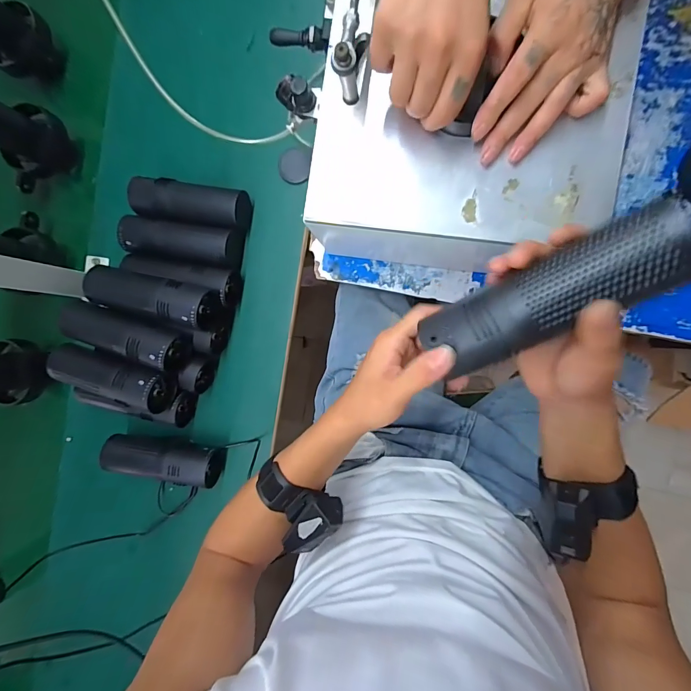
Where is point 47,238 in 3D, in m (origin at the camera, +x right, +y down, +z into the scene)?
(-0.470, -0.169, 0.567)

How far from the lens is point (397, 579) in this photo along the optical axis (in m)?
0.30

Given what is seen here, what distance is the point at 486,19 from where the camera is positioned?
0.27 m

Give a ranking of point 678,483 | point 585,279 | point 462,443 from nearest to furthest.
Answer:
1. point 585,279
2. point 462,443
3. point 678,483

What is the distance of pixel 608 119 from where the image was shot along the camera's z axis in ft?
1.13

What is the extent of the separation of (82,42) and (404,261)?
0.61 m

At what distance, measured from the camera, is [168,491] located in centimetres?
56.2

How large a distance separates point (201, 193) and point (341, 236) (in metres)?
0.20

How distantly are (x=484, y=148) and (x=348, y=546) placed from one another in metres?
0.41

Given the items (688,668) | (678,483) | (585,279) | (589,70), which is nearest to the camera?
(585,279)

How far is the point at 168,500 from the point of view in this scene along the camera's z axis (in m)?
0.56

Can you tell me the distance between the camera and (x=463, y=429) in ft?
1.59

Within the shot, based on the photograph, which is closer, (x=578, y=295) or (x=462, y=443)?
(x=578, y=295)

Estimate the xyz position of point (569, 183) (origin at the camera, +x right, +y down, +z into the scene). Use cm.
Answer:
(21.7, -15.6, 34.8)

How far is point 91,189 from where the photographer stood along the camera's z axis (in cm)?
58.5

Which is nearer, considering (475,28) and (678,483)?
(475,28)

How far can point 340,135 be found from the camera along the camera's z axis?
378mm

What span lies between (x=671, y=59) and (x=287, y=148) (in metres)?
0.52

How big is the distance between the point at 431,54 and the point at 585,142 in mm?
180

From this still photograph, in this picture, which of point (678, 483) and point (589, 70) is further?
point (678, 483)

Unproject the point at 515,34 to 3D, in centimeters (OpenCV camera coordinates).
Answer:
(15.0, -27.6, 31.9)

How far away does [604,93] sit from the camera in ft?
1.06

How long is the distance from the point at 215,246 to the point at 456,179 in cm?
31.9
